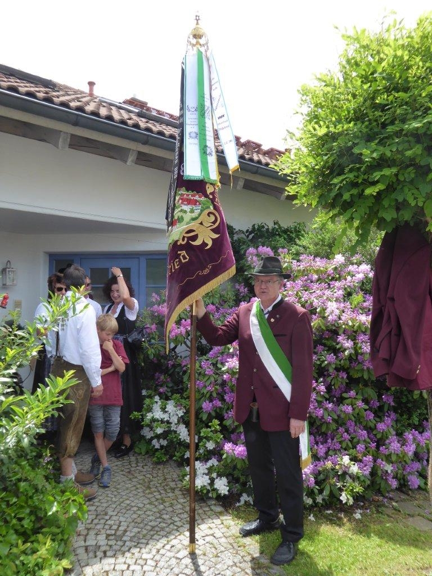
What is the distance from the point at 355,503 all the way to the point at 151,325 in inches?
113

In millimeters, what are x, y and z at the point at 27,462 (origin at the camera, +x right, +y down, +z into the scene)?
(-1361, 1263, 3143)

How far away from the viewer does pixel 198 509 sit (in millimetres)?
3664

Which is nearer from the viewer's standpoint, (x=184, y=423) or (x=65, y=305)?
(x=65, y=305)

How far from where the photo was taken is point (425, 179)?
2328 mm

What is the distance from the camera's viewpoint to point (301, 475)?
3.10 metres

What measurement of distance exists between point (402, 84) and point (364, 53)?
316mm

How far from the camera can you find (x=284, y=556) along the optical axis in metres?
2.97

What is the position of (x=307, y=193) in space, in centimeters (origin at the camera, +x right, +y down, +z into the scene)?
(60, -62, 286)

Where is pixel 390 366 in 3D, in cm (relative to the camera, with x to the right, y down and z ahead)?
(110, 50, 276)

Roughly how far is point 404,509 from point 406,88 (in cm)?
342

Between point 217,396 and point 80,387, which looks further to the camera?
point 217,396

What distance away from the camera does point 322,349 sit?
14.2 feet

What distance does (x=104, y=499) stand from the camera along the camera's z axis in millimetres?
3744

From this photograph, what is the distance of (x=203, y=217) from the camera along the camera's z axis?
10.9 feet

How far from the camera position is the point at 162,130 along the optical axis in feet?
16.7

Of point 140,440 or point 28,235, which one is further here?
point 28,235

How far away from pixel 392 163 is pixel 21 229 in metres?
5.16

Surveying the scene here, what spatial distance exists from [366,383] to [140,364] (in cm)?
254

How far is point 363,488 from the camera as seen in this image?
3771 mm

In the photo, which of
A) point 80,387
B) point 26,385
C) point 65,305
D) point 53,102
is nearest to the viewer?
point 65,305

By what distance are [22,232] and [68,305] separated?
12.6 feet

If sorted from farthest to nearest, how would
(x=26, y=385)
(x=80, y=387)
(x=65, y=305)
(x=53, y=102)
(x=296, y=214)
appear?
1. (x=296, y=214)
2. (x=26, y=385)
3. (x=53, y=102)
4. (x=80, y=387)
5. (x=65, y=305)
